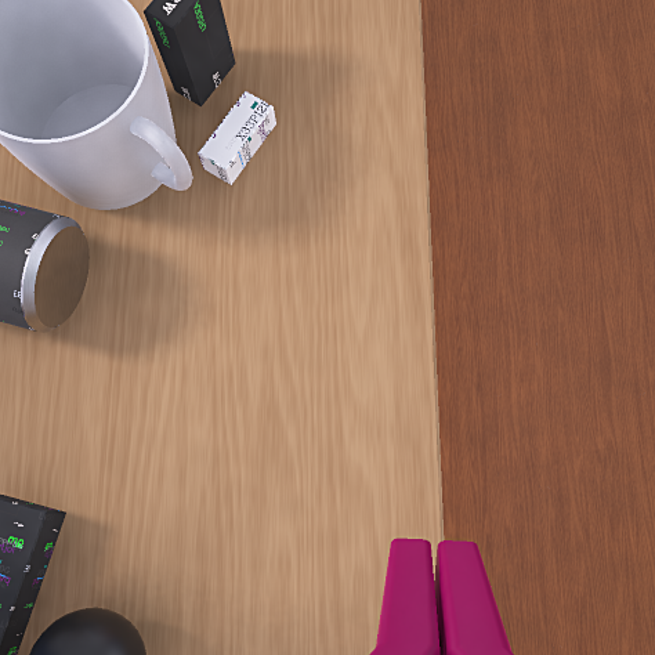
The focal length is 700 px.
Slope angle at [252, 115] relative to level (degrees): 0
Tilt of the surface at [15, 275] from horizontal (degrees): 23
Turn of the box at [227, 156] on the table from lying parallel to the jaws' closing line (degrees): 60
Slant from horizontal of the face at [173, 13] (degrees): 1
